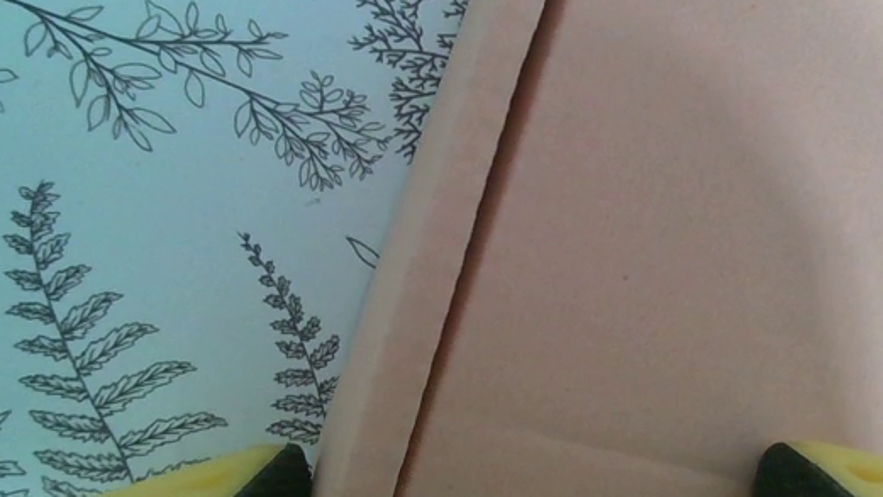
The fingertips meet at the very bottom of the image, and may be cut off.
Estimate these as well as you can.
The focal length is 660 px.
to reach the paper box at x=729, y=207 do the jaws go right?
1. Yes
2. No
1.
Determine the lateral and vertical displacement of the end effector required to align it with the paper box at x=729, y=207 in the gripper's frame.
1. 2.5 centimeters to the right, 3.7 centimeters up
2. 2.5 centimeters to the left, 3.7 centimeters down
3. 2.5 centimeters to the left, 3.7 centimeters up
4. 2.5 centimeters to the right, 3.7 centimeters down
1.
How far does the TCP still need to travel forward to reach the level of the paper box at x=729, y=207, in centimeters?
0.9 centimeters
